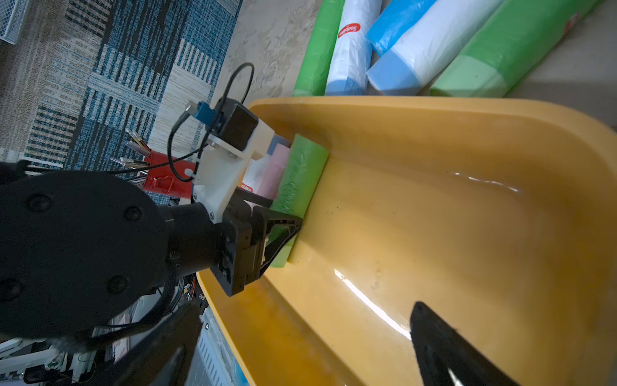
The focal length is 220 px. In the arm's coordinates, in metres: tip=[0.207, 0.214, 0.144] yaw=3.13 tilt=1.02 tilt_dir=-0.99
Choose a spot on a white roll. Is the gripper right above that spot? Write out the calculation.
White roll: pixel (427, 47)
Spot straight below the gripper: (407, 294)
Gap right in the image ≈ 0.054 m
Gap up in the image ≈ 0.186 m
Image right, in the arm's axes = (cos(yaw), sin(yaw)) = (cos(3.13), sin(3.13)) = (-1.000, 0.012)
Image up, in the arm's axes = (-sin(yaw), cos(yaw)) = (-0.012, -1.000)
Move = gap right × image right + gap up × image up = 0.054 × (-1.000, 0.012) + 0.186 × (-0.012, -1.000) = (-0.056, -0.185) m
Target = tip + move = (0.207, 0.214) + (-0.056, -0.185) = (0.151, 0.029) m
Length of the move = √((-0.056)² + (-0.185)²) = 0.193 m
Lined up (within 0.02 m)? 0.193 ≥ 0.02, so no
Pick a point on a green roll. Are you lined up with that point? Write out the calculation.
Green roll: pixel (528, 26)
Spot straight below the gripper: (407, 294)
Gap right in the image ≈ 0.109 m
Gap up in the image ≈ 0.159 m
Image right, in the arm's axes = (cos(yaw), sin(yaw)) = (cos(3.13), sin(3.13)) = (-1.000, 0.012)
Image up, in the arm's axes = (-sin(yaw), cos(yaw)) = (-0.012, -1.000)
Move = gap right × image right + gap up × image up = 0.109 × (-1.000, 0.012) + 0.159 × (-0.012, -1.000) = (-0.111, -0.158) m
Target = tip + move = (0.207, 0.214) + (-0.111, -0.158) = (0.096, 0.056) m
Length of the move = √((-0.111)² + (-0.158)²) = 0.193 m
Lined up (within 0.02 m)? 0.193 ≥ 0.02, so no
